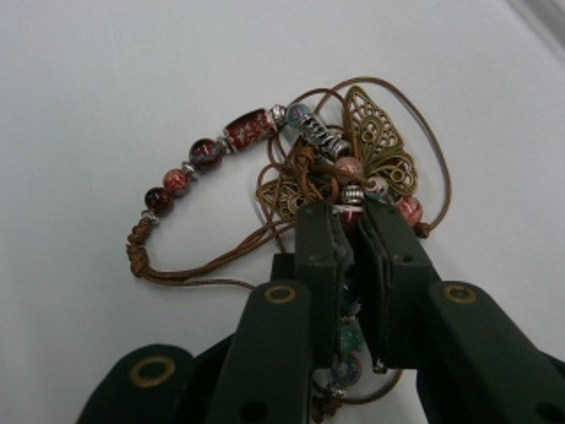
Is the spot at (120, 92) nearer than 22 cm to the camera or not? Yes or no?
yes
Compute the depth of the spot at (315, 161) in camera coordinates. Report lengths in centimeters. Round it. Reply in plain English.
About 11 cm.
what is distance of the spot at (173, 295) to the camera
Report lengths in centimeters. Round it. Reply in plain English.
I'd say 11 cm.
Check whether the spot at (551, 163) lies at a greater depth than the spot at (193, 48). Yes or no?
no
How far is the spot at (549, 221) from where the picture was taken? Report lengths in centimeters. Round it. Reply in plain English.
11 cm, roughly.
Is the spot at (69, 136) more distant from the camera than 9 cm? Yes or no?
yes
